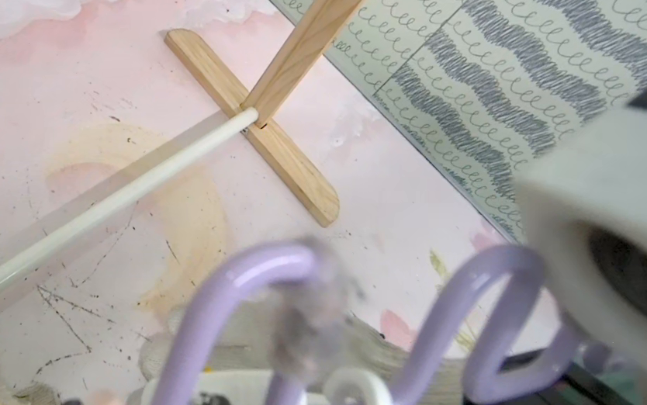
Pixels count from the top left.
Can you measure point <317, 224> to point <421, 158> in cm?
Around 20.0 centimeters
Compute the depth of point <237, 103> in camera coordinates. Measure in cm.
Around 48.6 centimeters
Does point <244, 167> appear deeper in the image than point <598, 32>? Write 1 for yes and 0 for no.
0
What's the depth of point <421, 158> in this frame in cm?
Around 64.6 centimeters
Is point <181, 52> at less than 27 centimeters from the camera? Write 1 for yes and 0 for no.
0
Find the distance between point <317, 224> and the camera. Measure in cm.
Around 49.1 centimeters
